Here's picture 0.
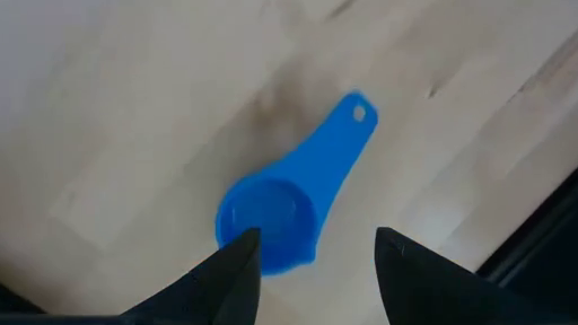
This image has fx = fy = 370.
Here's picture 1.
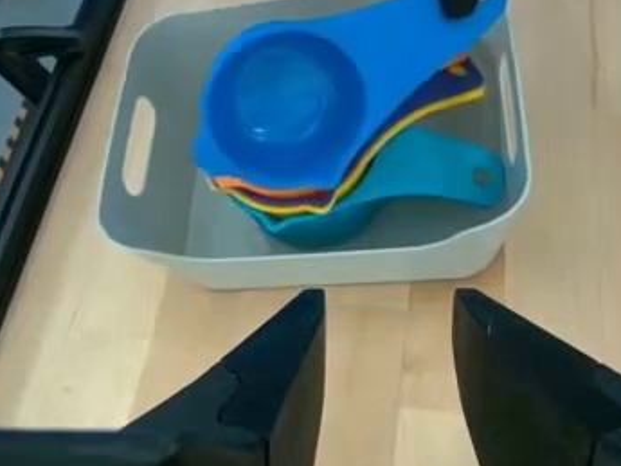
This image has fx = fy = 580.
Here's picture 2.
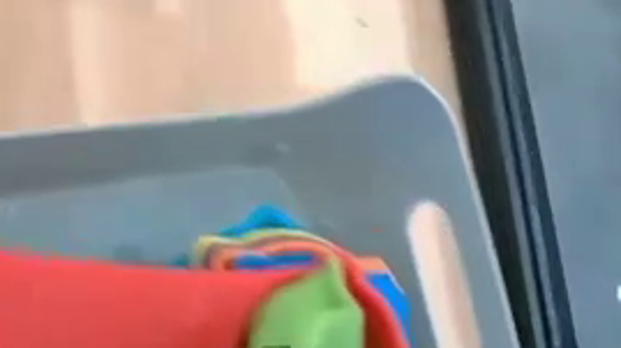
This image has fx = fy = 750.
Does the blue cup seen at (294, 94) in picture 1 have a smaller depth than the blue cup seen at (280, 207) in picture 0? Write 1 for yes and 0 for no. 0
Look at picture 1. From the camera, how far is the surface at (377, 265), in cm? Approx. 28.2 cm
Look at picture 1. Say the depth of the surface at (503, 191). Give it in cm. Approx. 28.4 cm
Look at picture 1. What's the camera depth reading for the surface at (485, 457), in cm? Approx. 8.9 cm
